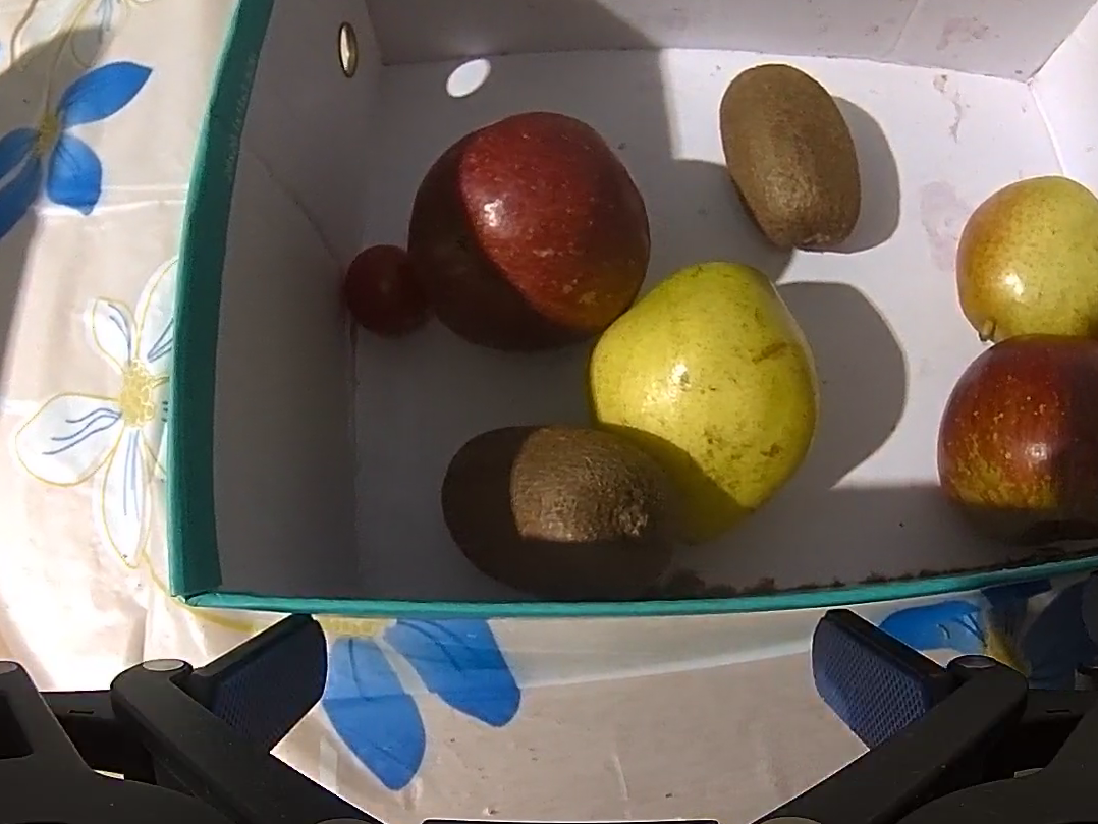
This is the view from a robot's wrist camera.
Operator: In the camera image, the yellow pear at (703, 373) is present on which side of the red apple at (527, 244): left or right?
Robot: right
Operator: If the robot clears objects from left to right in the image, which does it pick first, the yellow pear or the red apple?
Robot: the red apple
